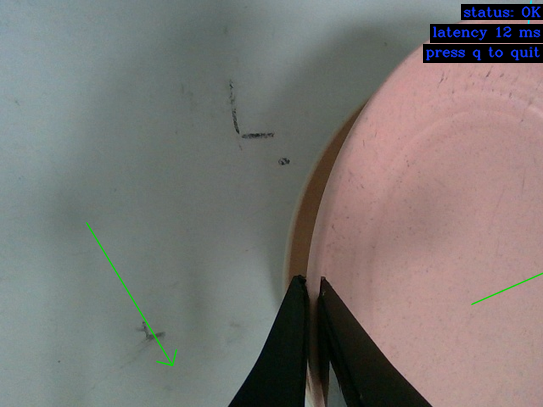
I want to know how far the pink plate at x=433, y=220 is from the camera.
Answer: Approx. 140 mm
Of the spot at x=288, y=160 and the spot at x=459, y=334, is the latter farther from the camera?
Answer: No
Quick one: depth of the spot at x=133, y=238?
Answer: Approx. 159 mm
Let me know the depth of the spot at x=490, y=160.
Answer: Approx. 154 mm
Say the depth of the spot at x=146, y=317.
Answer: Approx. 158 mm
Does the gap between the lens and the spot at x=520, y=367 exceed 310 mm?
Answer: No
